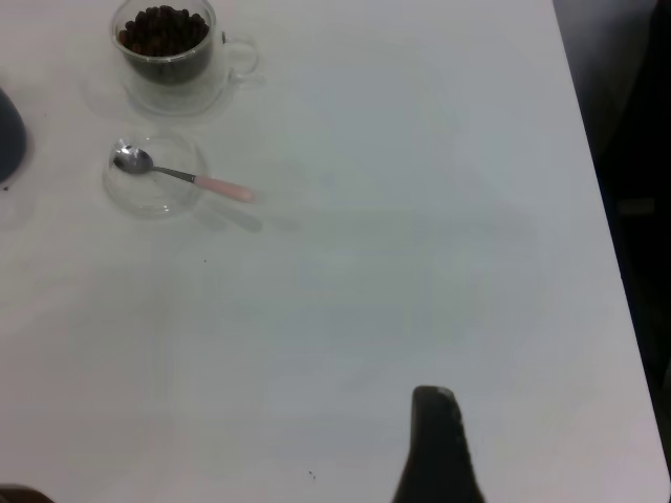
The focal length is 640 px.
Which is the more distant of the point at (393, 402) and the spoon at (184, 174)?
the spoon at (184, 174)
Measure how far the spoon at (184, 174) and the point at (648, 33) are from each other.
approximately 677 millimetres
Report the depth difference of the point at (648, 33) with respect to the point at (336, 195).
approximately 320 millimetres
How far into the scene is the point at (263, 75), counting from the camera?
approximately 600 millimetres
